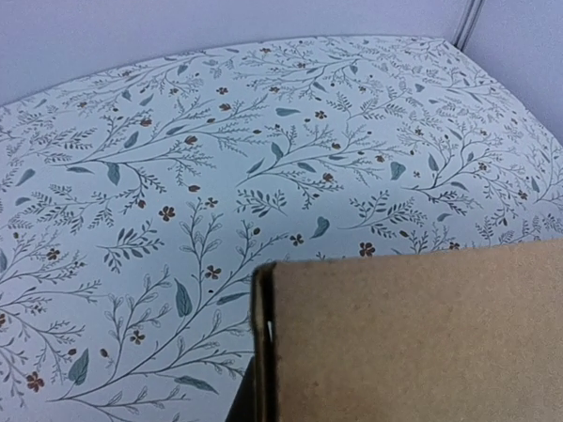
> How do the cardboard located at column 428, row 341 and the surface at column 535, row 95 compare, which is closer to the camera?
The cardboard located at column 428, row 341
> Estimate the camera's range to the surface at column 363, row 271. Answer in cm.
Roughly 5.6 centimetres
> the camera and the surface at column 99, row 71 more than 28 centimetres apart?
Yes
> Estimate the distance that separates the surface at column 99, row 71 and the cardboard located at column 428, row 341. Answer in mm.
Roughly 578 millimetres
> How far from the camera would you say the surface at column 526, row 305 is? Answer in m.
Roughly 0.049 metres
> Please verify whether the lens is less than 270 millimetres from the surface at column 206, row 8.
No
